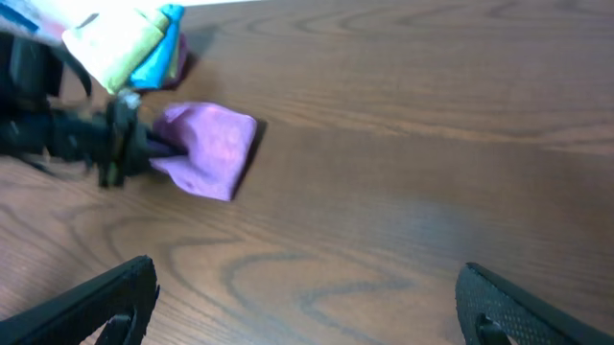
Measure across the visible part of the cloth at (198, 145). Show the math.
True size: about 13.1 cm
Edges: (184, 189), (212, 103)
Apparent size = sqrt((212 - 184)^2 + (189 - 103)^2) = 90 px
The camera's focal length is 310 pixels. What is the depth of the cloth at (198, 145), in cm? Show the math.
Depth = focal length * true size / apparent size = 310 * 13.1 / 90 = 45.1 cm
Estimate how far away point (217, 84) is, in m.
0.557
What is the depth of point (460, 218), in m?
0.323
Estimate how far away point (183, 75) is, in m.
0.601
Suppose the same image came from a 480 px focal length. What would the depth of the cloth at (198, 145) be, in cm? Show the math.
Depth = focal length * true size / apparent size = 480 * 13.1 / 90 = 69.9 cm
